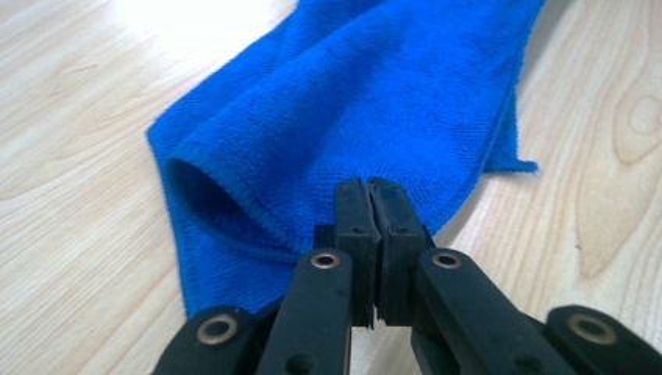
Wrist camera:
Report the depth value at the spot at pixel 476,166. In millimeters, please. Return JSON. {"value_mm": 134}
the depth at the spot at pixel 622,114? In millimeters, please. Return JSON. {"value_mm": 154}
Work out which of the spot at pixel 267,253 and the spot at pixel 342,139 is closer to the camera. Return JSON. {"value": "spot at pixel 267,253"}
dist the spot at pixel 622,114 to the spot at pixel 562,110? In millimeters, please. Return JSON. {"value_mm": 25}
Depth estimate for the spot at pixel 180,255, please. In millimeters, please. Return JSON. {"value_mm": 122}
